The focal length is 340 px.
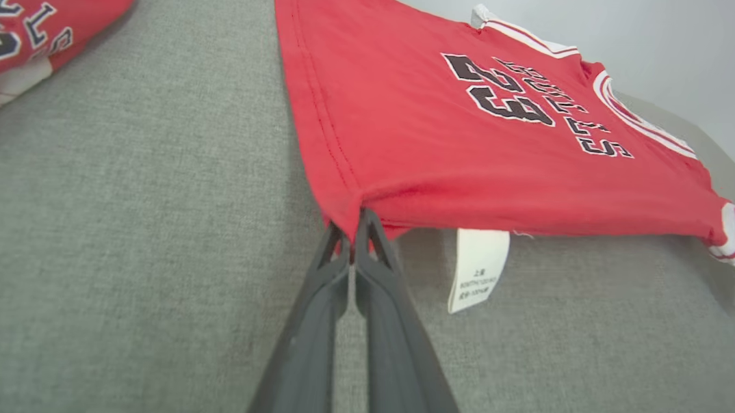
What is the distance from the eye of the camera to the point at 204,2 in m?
0.20

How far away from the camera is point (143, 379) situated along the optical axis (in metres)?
0.10

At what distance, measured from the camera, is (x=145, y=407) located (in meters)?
0.10

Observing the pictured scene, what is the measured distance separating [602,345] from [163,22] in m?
0.30

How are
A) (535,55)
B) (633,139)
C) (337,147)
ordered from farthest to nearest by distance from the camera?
(535,55), (633,139), (337,147)

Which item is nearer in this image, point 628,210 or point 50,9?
point 50,9

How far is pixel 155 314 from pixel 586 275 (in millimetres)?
213

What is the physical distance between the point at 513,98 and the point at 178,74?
0.786ft

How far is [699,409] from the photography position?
0.636ft

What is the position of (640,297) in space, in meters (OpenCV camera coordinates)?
(0.162, 0.054, 0.208)

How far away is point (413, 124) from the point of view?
0.616ft

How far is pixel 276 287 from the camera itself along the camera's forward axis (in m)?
0.13

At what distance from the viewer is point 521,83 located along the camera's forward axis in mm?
302

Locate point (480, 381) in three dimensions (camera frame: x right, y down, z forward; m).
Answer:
(0.046, 0.072, 0.145)

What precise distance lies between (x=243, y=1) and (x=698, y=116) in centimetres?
105.5

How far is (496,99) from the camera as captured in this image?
256mm

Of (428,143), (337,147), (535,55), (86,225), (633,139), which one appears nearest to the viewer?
(86,225)

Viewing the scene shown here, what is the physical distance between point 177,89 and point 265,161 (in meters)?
0.06

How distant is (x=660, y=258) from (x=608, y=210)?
86mm

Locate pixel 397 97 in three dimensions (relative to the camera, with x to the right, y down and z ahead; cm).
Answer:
(1.7, -6.6, 20.1)

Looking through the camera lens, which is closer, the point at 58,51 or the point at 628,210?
the point at 58,51

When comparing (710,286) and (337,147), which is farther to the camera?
(710,286)

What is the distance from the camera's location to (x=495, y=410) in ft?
0.47
